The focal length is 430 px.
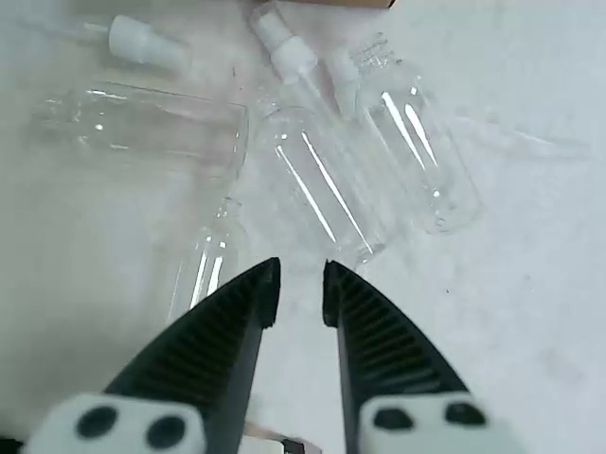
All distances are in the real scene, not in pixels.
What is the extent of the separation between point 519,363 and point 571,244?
0.281 ft

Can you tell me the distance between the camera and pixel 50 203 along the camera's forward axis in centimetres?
25.6

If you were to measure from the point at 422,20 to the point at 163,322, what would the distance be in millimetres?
247

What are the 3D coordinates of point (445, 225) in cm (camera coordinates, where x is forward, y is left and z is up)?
(27.4, -8.6, 0.1)

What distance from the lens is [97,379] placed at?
26.7cm

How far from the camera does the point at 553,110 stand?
273mm

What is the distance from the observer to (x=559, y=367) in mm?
286

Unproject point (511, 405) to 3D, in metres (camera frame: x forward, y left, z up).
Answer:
(0.286, -0.134, -0.119)

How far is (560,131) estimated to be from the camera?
0.275 metres

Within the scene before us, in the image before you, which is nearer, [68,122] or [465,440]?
[465,440]

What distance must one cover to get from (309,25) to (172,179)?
12.5 centimetres

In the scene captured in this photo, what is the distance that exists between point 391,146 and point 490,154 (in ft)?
0.211

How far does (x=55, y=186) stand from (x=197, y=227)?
0.086 meters

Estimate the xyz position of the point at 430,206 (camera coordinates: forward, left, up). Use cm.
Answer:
(27.2, -7.6, 1.3)

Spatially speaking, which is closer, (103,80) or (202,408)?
(202,408)

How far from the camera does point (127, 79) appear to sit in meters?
0.255

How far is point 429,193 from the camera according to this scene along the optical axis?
272 millimetres

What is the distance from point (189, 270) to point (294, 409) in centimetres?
11.3

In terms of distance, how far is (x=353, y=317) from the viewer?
112mm

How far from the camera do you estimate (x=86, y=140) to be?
0.255 meters
